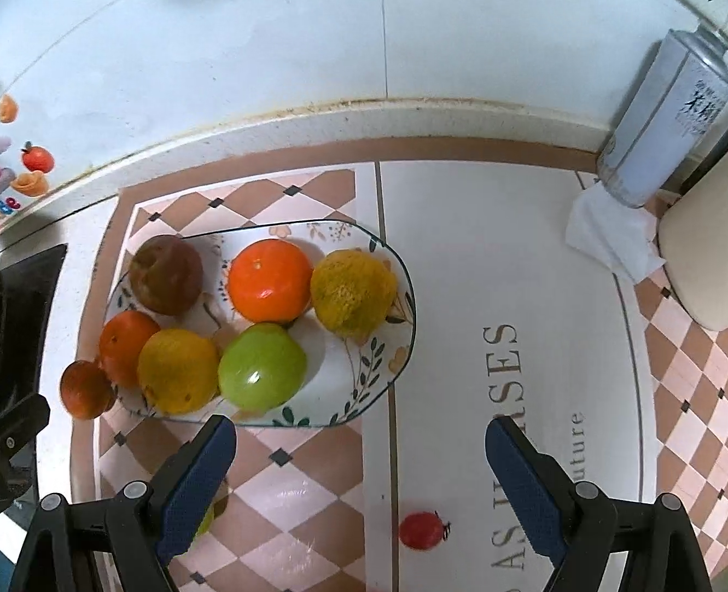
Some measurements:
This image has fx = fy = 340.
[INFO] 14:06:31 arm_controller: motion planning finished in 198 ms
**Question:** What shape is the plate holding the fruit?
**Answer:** Oval

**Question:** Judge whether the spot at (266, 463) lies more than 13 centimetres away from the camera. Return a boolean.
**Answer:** True

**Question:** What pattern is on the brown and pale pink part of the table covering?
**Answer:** Checkered diamonds

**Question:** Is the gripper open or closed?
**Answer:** The gripper is open.

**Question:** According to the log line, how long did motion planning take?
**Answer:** 198 ms

